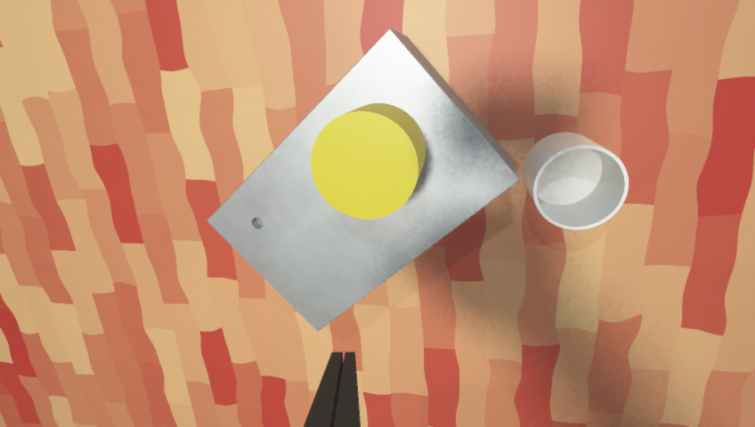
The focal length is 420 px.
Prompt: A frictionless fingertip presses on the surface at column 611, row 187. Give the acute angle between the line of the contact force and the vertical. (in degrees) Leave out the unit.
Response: 90

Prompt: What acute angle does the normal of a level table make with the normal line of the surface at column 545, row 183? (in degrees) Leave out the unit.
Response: 0

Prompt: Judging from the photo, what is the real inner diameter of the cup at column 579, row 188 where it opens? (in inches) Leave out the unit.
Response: 1.8

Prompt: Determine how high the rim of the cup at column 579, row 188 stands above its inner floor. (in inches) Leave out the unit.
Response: 1.6

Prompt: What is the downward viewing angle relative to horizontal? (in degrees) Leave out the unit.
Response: 67

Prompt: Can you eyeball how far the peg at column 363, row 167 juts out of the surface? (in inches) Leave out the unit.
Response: 1.6

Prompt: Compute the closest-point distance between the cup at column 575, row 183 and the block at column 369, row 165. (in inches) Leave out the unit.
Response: 0.5

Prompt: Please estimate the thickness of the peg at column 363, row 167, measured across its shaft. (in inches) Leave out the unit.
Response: 2.0

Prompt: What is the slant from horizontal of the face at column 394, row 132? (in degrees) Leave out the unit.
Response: 0

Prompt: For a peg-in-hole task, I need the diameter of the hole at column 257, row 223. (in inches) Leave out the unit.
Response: 0.3

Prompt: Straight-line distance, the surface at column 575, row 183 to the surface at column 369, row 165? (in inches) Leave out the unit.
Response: 6.3

